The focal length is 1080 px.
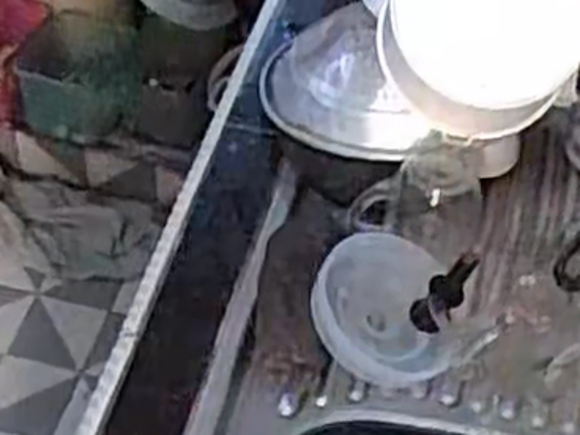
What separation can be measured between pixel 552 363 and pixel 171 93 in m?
1.394

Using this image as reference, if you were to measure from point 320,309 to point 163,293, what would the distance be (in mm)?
125

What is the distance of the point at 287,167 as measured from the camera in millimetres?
902

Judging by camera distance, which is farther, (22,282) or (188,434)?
(22,282)

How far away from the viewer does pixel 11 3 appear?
209.4cm

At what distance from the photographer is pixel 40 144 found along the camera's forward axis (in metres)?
2.081

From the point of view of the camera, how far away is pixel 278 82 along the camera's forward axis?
38.17 inches

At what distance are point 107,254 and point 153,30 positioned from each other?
1.365 feet

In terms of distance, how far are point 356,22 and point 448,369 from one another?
0.325 meters

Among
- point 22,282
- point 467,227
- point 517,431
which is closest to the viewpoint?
point 517,431

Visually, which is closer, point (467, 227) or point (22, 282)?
point (467, 227)

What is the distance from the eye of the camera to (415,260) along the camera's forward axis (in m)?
0.813

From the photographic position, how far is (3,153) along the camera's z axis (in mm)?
2137

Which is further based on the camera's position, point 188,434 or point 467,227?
point 467,227

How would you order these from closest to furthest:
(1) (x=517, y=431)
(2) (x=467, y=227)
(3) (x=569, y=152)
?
(1) (x=517, y=431) < (2) (x=467, y=227) < (3) (x=569, y=152)

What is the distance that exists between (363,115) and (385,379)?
224 mm

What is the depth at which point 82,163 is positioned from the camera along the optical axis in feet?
6.876

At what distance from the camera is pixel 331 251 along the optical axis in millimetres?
814

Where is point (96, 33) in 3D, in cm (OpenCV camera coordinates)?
(-35.9, -34.1, 205.1)

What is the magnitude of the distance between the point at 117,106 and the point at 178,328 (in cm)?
130.9

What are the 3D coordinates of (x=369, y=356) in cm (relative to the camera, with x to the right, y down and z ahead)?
(5.8, 10.2, 78.1)

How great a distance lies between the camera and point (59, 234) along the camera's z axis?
79.53 inches

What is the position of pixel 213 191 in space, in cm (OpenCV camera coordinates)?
(-6.5, -2.2, 92.8)
